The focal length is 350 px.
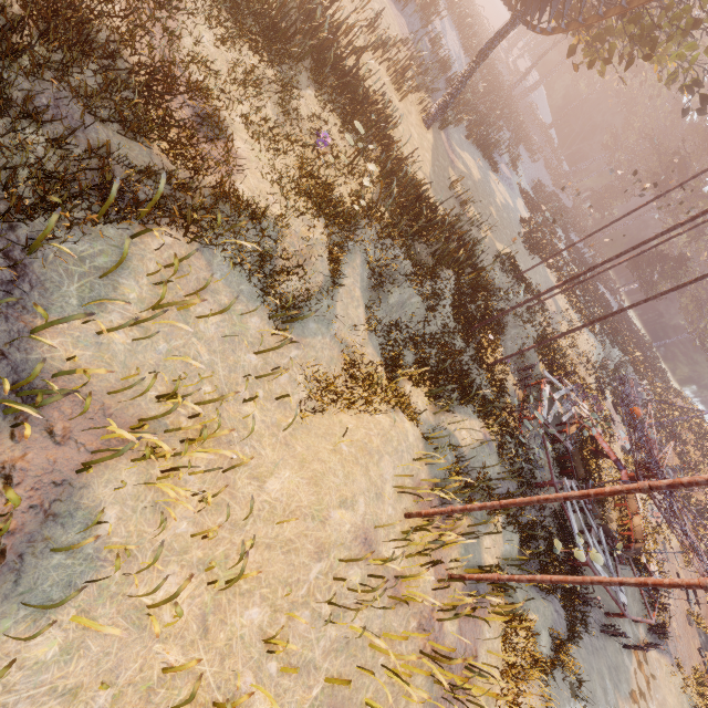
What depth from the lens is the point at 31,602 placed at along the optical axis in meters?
4.26

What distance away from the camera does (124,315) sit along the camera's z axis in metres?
6.02

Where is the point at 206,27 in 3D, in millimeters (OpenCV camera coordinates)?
(-3940, -8722, 9445)

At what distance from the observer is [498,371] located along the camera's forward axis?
17.5m

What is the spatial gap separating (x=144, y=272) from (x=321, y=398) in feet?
16.3

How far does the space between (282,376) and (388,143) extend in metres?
13.4

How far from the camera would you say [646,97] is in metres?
65.8

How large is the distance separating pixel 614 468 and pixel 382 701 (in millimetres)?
23149

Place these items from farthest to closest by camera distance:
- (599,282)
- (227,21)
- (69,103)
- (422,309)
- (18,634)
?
1. (599,282)
2. (422,309)
3. (227,21)
4. (69,103)
5. (18,634)

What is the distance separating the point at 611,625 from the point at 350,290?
16.6 m

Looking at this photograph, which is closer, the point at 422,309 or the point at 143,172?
the point at 143,172

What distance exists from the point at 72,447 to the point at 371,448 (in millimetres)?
6472

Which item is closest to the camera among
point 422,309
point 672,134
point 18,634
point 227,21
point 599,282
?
point 18,634

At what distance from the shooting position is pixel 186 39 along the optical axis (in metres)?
8.78

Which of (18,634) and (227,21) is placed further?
(227,21)

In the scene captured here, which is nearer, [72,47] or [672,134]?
[72,47]

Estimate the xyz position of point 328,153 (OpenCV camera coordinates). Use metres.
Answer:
(-0.94, -7.25, 12.79)

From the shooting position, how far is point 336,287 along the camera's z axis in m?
10.7

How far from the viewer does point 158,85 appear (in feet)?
25.0

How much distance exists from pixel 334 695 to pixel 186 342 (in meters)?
7.11

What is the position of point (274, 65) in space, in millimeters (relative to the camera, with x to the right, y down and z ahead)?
(-2587, -9425, 11578)

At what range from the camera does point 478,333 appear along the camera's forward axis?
17.9 meters

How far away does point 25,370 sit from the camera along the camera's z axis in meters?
4.75
